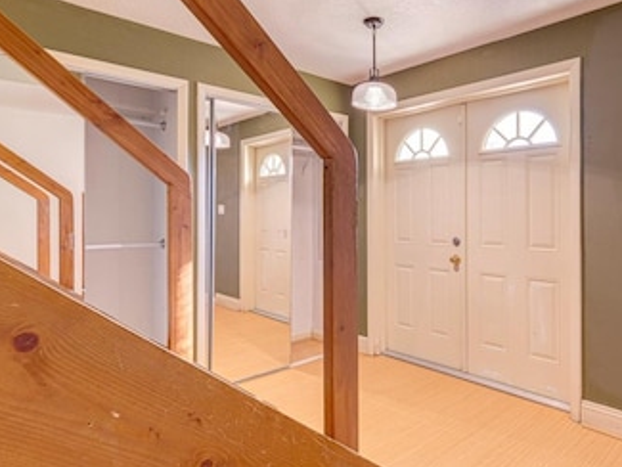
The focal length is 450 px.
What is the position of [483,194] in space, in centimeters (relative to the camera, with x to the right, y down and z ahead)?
(122, -28, 295)

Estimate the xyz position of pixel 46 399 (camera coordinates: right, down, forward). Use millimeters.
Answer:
(-252, 162, 519)

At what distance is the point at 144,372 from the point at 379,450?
2004mm

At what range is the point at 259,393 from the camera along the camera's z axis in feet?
9.96

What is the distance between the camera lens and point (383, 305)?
12.2 feet

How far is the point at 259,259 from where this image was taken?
12.7 feet

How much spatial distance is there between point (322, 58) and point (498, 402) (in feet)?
8.60

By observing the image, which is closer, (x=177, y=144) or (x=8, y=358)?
(x=8, y=358)

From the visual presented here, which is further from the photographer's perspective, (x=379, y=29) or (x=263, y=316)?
(x=263, y=316)

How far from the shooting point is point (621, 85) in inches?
82.1

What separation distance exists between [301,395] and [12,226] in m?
1.84

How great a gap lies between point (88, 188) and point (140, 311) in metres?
0.79

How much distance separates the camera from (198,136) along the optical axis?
2962mm

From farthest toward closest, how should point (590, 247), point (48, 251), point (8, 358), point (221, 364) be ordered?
point (221, 364) > point (48, 251) > point (590, 247) > point (8, 358)

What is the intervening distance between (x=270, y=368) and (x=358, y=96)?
203 centimetres

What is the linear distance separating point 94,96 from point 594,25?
243 cm

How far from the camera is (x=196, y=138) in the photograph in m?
2.96

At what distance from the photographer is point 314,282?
3734mm

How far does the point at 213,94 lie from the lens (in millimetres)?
3055

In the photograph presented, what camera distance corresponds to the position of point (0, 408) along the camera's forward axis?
1.63ft

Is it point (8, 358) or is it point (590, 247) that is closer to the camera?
point (8, 358)

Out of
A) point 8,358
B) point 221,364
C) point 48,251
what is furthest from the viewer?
point 221,364

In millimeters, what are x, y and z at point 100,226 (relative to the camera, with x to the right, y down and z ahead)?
(-1160, -53, 2891)
